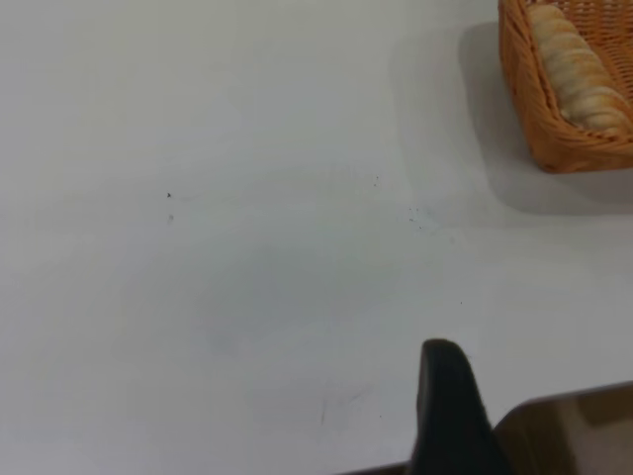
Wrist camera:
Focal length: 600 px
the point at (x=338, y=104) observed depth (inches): 21
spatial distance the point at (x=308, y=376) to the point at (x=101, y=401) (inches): 6
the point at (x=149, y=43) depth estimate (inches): 22
